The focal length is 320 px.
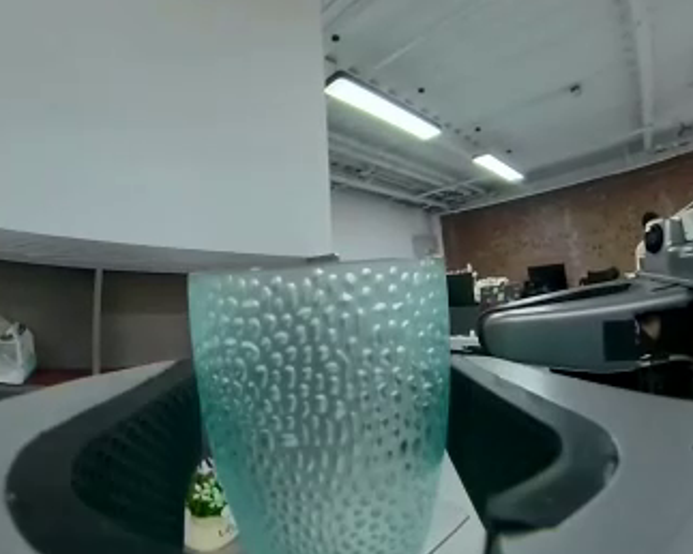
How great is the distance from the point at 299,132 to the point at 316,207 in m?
0.26

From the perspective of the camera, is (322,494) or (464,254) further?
(464,254)

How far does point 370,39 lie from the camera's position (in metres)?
1.88

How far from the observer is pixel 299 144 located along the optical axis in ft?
3.14

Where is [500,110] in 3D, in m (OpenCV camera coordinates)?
(1.622, -1.630, 2.870)

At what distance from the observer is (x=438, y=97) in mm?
2650

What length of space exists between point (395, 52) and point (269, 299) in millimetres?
2571

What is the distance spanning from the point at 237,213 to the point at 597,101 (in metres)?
3.81

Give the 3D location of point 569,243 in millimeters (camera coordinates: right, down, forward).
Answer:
(3436, -379, 4517)

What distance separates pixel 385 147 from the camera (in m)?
3.60

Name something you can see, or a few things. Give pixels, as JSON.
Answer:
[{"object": "teal dimpled glass cup", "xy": [322, 428]}]

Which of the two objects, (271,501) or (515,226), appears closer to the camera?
(271,501)

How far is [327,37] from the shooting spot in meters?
1.84

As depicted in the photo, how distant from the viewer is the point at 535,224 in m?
4.84

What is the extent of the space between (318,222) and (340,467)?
0.94 m

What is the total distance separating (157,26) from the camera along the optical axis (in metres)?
0.63

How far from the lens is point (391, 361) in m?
0.08

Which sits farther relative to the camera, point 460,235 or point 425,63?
point 460,235
